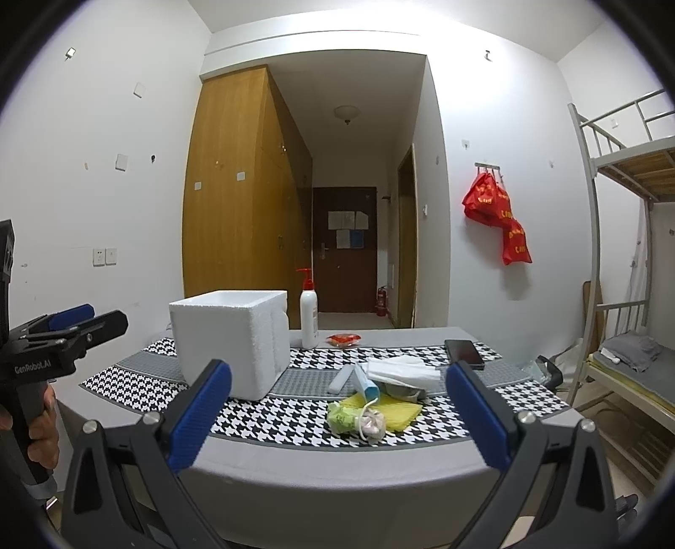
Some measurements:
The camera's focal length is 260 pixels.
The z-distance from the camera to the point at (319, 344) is 66 centimeters.
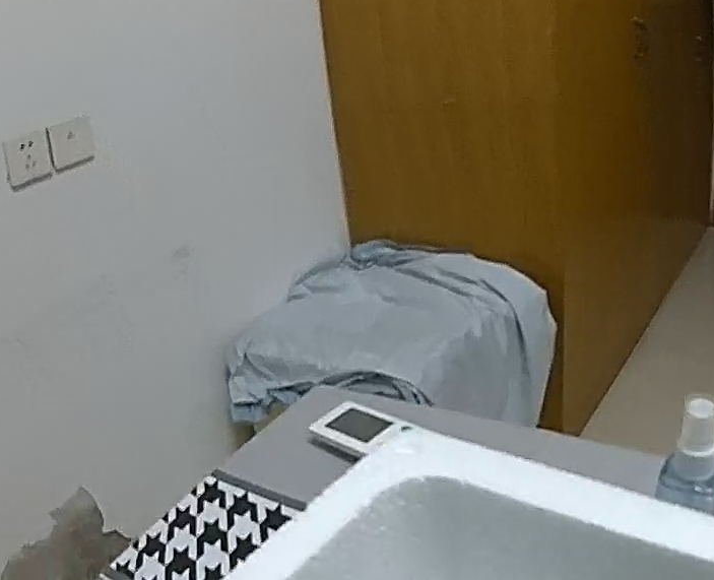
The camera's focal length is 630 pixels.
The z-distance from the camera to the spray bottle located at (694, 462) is 26 centimeters.
